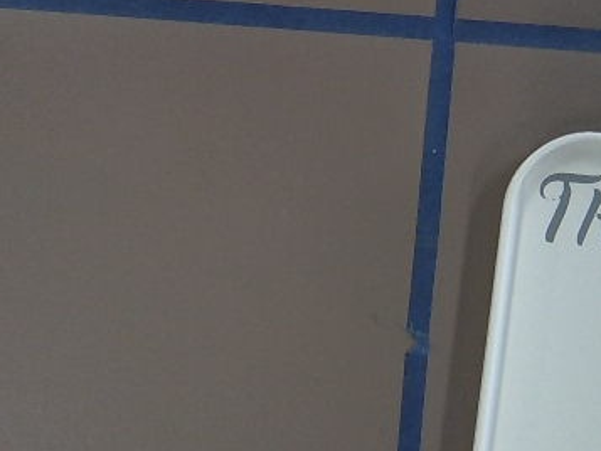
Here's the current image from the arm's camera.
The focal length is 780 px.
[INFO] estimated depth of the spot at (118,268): 340 millimetres
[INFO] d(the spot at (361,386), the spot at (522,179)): 113 millimetres
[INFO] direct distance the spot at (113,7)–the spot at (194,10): 35 millimetres
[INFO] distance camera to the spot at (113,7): 332 millimetres
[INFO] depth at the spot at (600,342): 347 millimetres
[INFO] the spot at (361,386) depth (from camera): 347 millimetres
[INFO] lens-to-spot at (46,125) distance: 334 millimetres
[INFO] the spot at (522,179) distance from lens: 333 millimetres
